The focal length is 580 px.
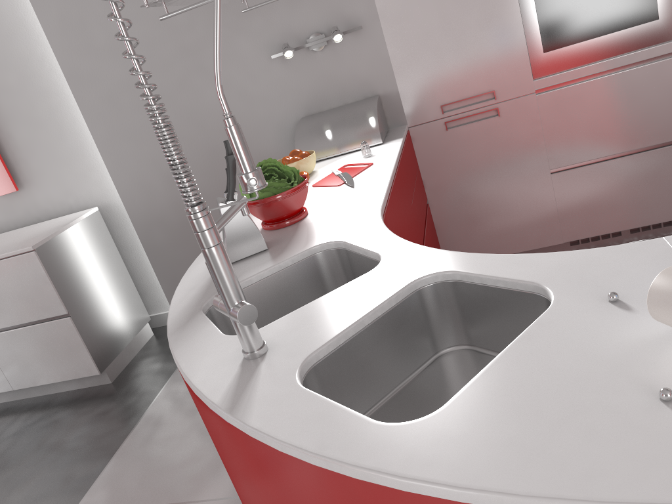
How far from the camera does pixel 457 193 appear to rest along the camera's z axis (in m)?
2.92

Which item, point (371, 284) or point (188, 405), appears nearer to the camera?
point (371, 284)

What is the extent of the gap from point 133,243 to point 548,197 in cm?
244

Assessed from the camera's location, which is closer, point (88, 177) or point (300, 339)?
point (300, 339)

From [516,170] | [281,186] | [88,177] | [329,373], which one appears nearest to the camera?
[329,373]

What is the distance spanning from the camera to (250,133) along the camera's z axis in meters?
2.98

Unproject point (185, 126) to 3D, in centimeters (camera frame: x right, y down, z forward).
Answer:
(-78, -65, 303)

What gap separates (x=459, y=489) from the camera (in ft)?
2.18

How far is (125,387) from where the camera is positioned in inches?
125

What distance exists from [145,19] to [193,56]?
29cm

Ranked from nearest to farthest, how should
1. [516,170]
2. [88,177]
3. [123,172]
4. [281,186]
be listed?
[281,186] → [516,170] → [123,172] → [88,177]

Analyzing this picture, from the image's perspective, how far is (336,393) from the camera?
1.09 meters

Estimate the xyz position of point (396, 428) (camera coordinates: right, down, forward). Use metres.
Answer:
(0.08, 0.24, 0.79)

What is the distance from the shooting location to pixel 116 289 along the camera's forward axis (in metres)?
3.48

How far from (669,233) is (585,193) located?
48 cm

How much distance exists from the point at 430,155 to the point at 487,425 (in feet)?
7.39

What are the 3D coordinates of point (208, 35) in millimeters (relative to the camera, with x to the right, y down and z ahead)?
(-619, -1049, 2822)

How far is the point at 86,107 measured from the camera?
308cm

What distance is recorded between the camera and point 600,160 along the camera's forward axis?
2754 millimetres

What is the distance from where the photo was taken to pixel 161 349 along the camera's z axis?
11.4 feet

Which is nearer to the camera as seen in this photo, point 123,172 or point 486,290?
point 486,290

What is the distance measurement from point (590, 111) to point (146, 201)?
2326 millimetres

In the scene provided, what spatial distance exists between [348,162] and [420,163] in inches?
22.8
